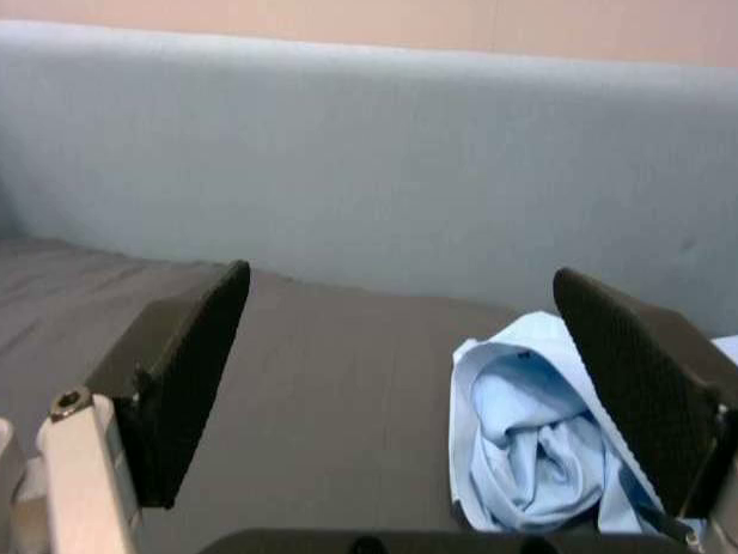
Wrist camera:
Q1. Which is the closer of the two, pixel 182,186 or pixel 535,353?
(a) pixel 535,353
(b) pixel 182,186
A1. a

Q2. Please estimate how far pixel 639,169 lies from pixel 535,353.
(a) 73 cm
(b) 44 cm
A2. b

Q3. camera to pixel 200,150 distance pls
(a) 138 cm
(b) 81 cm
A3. b

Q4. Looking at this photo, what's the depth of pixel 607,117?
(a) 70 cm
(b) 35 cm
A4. a

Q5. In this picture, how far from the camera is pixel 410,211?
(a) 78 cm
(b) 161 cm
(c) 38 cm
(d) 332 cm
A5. a

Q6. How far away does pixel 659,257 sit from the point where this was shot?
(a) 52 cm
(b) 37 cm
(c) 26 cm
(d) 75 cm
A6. d

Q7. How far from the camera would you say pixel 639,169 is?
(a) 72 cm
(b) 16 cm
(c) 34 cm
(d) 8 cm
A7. a

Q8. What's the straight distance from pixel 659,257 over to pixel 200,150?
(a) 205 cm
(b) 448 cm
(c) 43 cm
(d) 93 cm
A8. d

